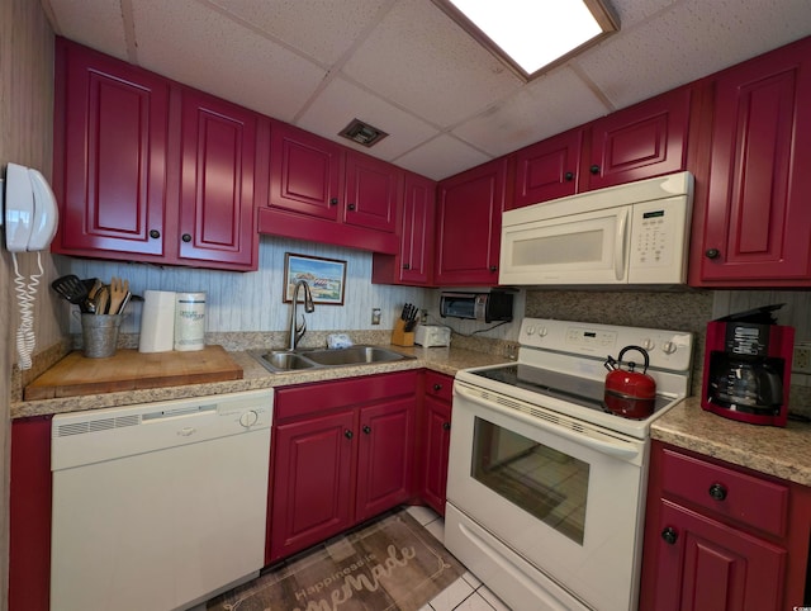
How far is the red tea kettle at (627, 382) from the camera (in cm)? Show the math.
Opposite edges: (630, 345), (630, 419)
Real span ≈ 27.0 cm
Apparent span = 419 - 345 = 74 px
Focal length ≈ 310 px
Depth = focal length × real span / apparent span = 310 × 27.0 / 74 = 113.1 cm
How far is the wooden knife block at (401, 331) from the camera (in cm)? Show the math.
Opposite edges: (400, 318), (400, 347)
Real span ≈ 21.3 cm
Apparent span = 347 - 318 = 29 px
Depth = focal length × real span / apparent span = 310 × 21.3 / 29 = 227.7 cm
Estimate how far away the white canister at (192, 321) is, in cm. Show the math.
Opposite edges: (190, 292), (188, 351)
Real span ≈ 28.6 cm
Apparent span = √((190 - 188)² + (351 - 292)²) = 59 px
Depth = focal length × real span / apparent span = 310 × 28.6 / 59 = 150.3 cm
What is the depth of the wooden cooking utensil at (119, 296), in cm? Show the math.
Opposite edges: (118, 277), (117, 314)
Real span ≈ 15.6 cm
Apparent span = √((118 - 117)² + (314 - 277)²) = 37 px
Depth = focal length × real span / apparent span = 310 × 15.6 / 37 = 130.7 cm
